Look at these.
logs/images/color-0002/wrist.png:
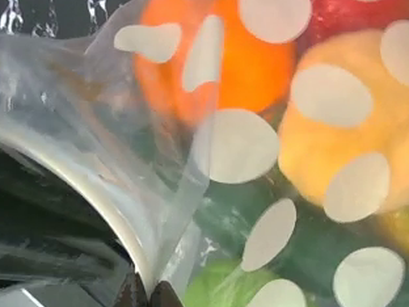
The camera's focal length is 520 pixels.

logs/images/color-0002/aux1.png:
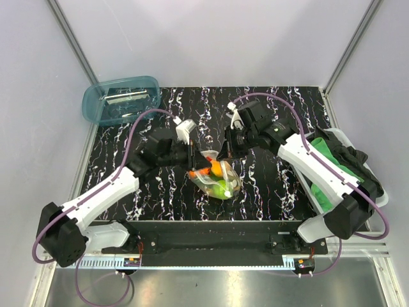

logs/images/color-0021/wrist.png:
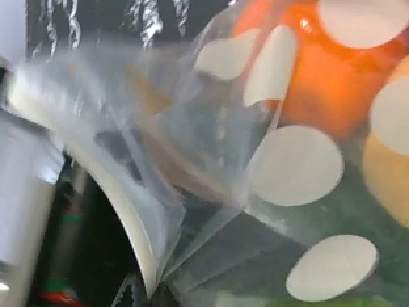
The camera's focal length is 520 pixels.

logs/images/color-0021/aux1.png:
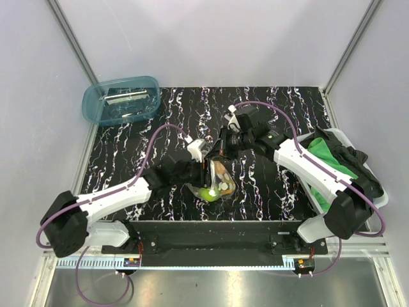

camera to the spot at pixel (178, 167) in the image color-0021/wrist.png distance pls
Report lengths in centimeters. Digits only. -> 17.4
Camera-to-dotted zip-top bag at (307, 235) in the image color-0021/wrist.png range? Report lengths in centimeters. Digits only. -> 18.6
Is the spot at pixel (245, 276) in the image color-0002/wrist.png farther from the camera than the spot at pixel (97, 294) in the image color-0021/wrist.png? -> Yes.
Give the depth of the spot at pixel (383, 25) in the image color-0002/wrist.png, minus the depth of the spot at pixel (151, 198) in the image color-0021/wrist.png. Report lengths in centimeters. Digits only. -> 6.8
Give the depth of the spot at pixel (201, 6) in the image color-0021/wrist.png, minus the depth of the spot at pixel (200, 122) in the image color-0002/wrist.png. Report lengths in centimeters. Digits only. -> 23.7
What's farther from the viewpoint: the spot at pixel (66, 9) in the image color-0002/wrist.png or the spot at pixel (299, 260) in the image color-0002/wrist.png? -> spot at pixel (66, 9) in the image color-0002/wrist.png
